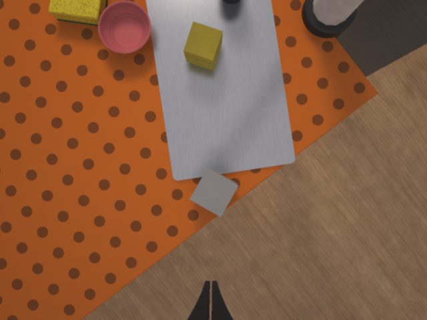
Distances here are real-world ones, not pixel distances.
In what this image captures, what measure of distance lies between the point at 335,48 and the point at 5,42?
597mm

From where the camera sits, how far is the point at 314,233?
1.232m

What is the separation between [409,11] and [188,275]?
1.200m

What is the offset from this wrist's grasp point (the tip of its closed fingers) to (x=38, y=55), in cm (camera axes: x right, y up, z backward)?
(-31.6, 25.6, -35.5)

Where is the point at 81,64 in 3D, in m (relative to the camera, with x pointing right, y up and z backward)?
(-0.238, 0.172, -0.502)

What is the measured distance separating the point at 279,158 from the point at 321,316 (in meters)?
1.078

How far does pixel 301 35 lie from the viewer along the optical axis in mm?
500

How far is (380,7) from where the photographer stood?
29.91 inches

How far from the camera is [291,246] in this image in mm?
1233

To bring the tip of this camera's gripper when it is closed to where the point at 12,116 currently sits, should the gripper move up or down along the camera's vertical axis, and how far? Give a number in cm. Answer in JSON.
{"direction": "up", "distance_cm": 14.6}

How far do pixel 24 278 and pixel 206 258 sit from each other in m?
0.826

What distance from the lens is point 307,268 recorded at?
4.044ft

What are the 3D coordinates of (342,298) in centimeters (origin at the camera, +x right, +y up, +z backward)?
(57.3, -61.4, -123.2)

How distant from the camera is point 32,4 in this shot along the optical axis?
0.503m

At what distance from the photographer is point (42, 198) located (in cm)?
50.3

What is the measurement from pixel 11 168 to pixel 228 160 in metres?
0.393

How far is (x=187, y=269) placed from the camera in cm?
123.6

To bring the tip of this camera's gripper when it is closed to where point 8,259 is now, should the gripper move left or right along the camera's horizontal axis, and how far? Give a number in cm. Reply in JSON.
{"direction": "left", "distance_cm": 37.1}

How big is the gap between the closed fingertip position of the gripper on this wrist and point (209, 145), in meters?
0.363

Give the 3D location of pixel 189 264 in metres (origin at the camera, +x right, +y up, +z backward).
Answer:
(-0.105, -0.468, -1.236)

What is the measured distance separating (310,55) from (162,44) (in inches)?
10.52

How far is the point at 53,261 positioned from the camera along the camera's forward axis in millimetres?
503
